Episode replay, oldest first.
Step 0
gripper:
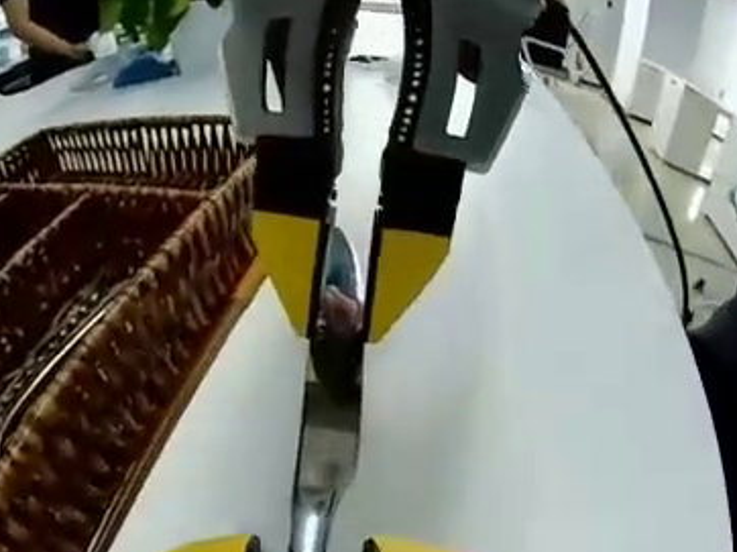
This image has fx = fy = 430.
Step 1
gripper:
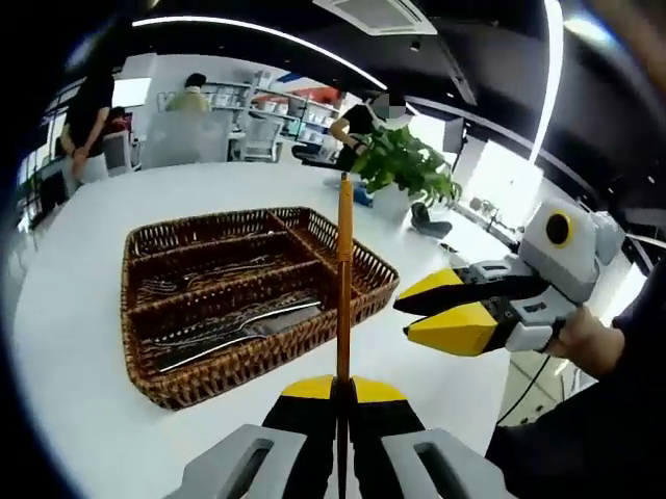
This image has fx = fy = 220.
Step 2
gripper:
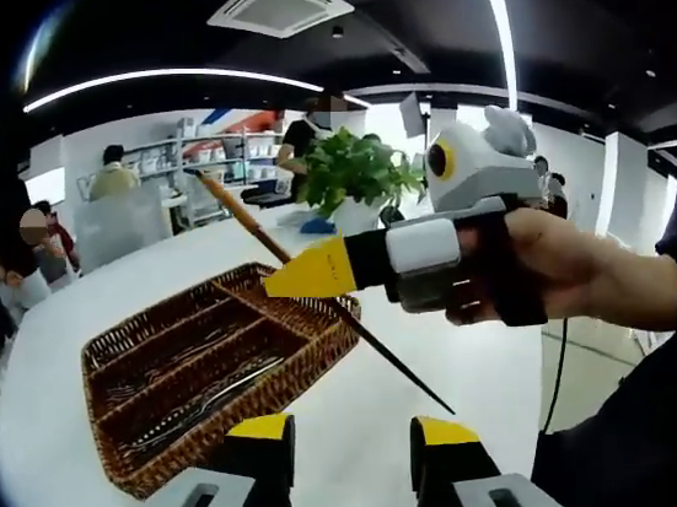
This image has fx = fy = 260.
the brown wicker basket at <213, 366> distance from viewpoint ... 24 cm
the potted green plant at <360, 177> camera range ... 65 cm
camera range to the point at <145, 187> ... 89 cm
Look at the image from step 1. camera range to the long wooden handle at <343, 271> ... 11 cm
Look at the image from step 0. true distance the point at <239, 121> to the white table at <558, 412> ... 16 cm
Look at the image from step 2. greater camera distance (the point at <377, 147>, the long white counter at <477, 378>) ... The point at <377, 147>
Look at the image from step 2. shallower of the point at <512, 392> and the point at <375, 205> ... The point at <512, 392>
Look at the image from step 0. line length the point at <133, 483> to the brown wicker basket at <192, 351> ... 6 cm
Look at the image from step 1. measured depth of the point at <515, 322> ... 9 cm
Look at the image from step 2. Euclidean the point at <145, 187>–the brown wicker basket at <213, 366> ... 105 cm
